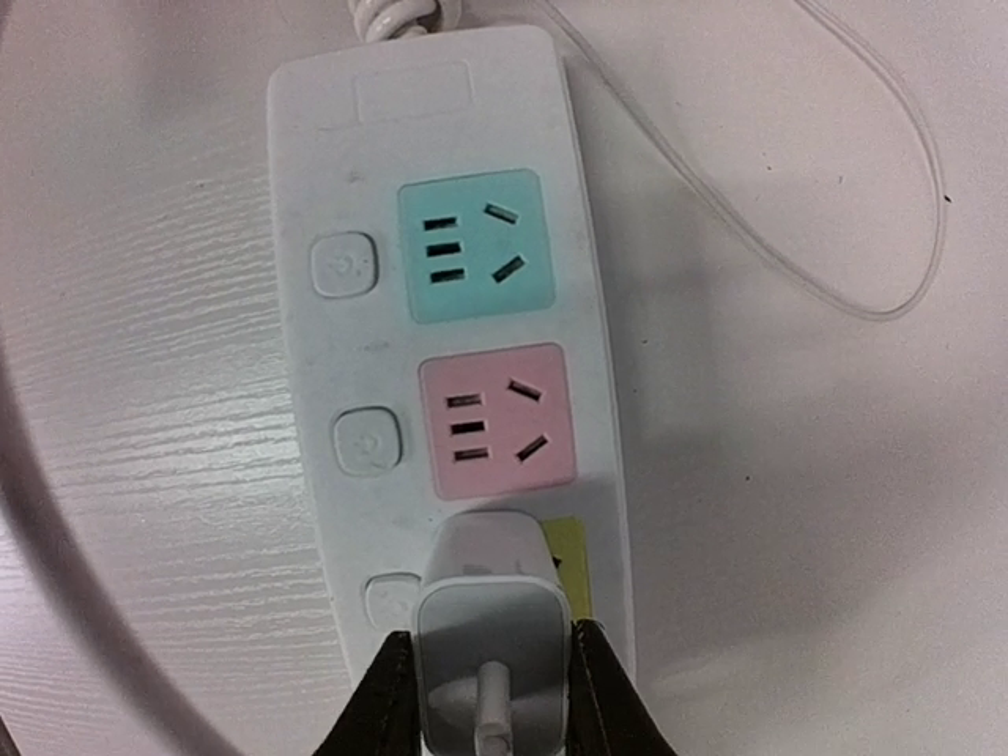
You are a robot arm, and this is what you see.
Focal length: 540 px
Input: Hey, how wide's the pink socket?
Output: roughly 3.2 centimetres
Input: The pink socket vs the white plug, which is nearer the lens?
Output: the white plug
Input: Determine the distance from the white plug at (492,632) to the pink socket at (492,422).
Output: roughly 4.7 centimetres
